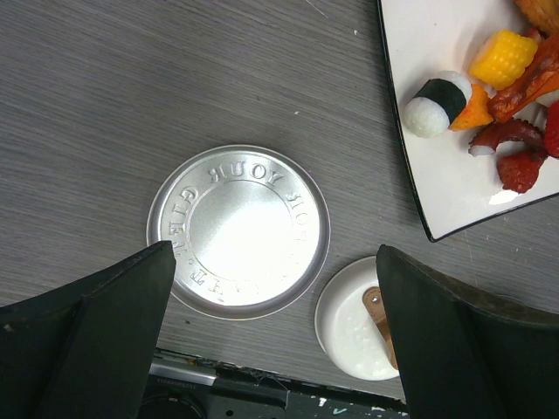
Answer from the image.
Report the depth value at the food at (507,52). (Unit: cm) 23.1
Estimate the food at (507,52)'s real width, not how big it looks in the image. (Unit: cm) 3.2
